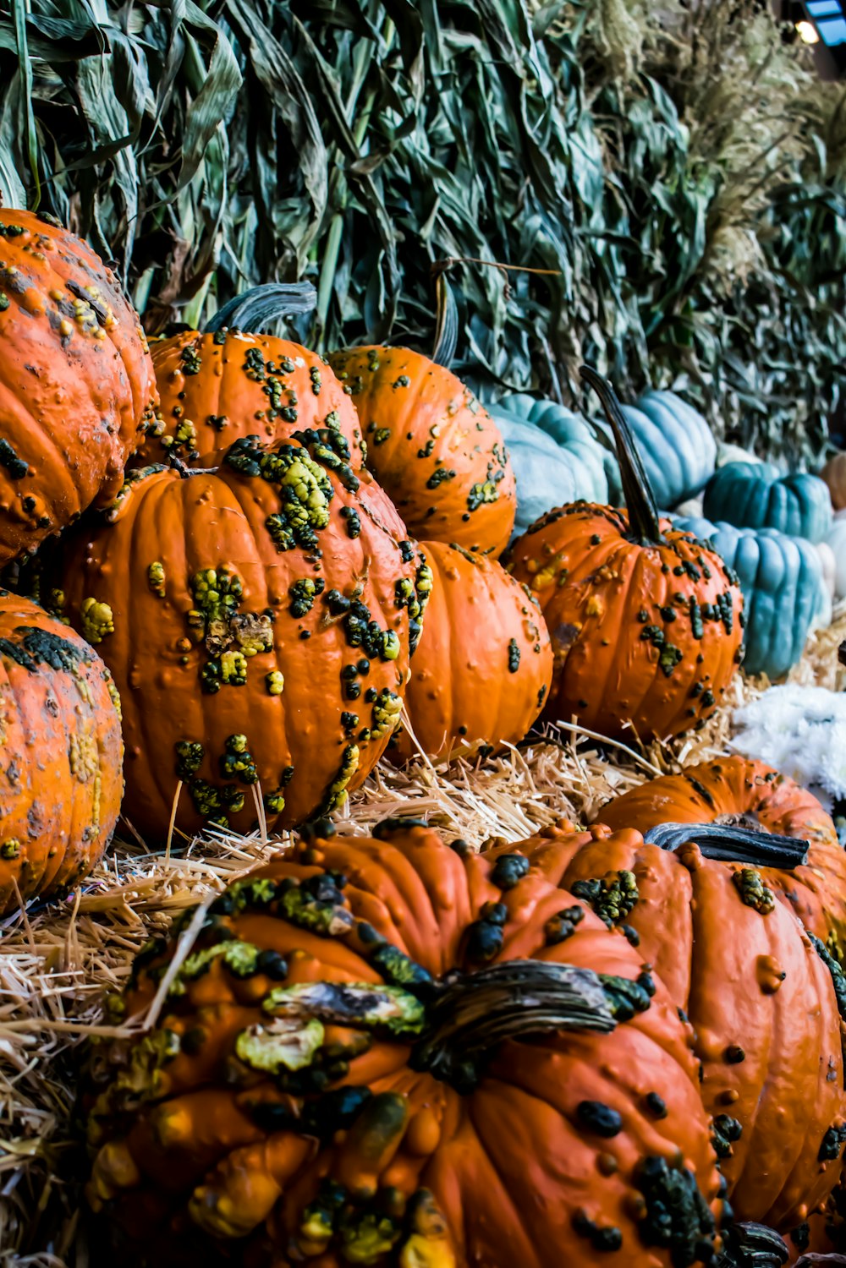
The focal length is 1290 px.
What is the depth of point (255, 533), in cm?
90.8
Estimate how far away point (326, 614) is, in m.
0.917
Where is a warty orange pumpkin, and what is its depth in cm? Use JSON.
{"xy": [250, 631], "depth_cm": 89.7}
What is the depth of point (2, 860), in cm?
74.9
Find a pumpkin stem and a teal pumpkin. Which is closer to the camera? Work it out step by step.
Pumpkin stem: at (513, 1011), depth ≈ 58.5 cm
Teal pumpkin: at (770, 590), depth ≈ 183.3 cm
Comparison: 58.5 < 183.3
Closer to the camera: pumpkin stem
